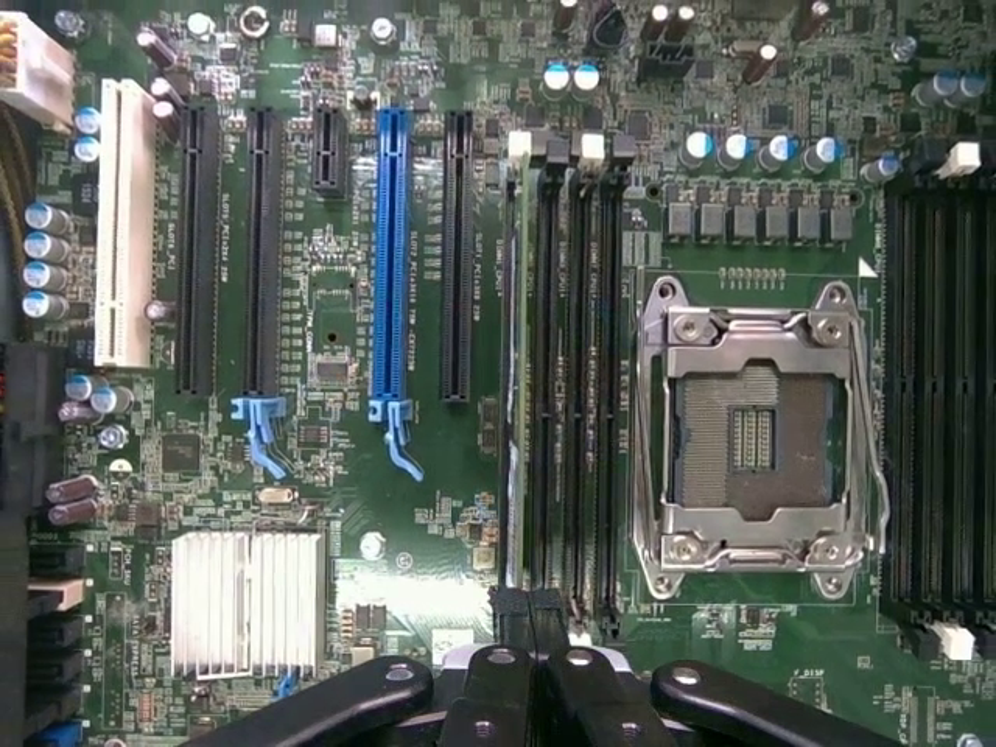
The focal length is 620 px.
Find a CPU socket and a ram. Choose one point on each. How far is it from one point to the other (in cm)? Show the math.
CPU socket: pixel (750, 419), depth ≈ 19.6 cm
Ram: pixel (511, 389), depth ≈ 19.6 cm
Difference across the image ≈ 7.7 cm
Depth difference = 19.6 − 19.6 = 0.0 cm
Total distance = √(difference across the image² + depth difference²) = √(7.7² + 0.0²) = 7.7 cm
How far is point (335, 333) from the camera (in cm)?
19.7
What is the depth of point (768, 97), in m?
0.200
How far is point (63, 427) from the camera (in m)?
0.189
